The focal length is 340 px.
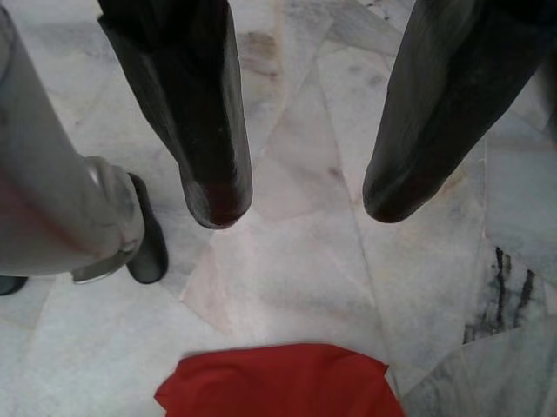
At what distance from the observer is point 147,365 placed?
21.98 inches

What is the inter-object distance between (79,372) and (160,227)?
10.30 inches

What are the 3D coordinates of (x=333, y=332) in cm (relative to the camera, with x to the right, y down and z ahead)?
(9.3, 21.2, 60.8)

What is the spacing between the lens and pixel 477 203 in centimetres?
69.1

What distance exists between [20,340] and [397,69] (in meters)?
0.675

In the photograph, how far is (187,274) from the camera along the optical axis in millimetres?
590

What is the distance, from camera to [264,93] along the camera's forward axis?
660 mm

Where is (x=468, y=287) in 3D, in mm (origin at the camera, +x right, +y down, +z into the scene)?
(362, 145, 657)

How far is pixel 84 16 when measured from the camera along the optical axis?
25.14 inches

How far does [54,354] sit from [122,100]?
44.3cm

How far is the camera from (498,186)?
0.706m

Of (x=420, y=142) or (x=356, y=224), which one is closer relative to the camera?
(x=420, y=142)

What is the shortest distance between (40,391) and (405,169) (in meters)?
0.675

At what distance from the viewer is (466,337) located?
2.098 ft

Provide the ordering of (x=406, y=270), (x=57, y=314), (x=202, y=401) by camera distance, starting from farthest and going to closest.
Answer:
(x=406, y=270)
(x=57, y=314)
(x=202, y=401)

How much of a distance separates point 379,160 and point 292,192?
545 millimetres

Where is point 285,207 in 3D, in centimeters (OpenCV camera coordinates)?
(0.9, -1.0, 63.3)

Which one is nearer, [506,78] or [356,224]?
[506,78]

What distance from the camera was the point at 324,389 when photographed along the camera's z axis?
1.562 ft

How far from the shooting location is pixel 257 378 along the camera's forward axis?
0.507 meters

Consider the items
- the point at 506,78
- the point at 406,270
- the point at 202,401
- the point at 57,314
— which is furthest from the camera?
the point at 406,270

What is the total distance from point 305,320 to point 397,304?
0.571ft

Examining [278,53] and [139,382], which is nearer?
[139,382]
